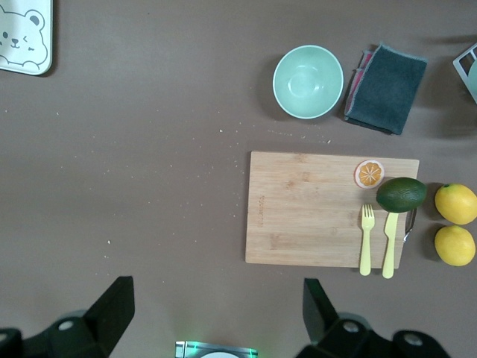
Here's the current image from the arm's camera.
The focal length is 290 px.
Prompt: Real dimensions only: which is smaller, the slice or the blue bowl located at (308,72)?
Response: the slice

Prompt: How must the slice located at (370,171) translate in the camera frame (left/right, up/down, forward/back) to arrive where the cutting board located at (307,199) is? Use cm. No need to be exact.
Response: left: 12 cm, down: 6 cm, forward: 2 cm

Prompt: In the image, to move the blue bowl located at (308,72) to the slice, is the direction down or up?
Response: down

